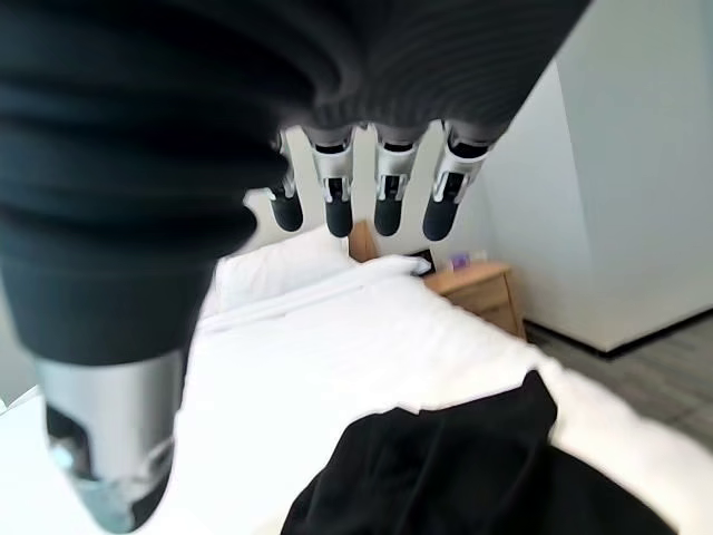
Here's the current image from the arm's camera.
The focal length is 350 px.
Pixel x=345, y=187 is at a depth of 17.0 cm.
By my estimate, pixel x=114, y=405 is 6.3 cm from the camera.
The range from the camera to pixel x=666, y=389 is 104.1 cm.
From the lens, pixel x=467, y=159 is about 13.0 cm away.
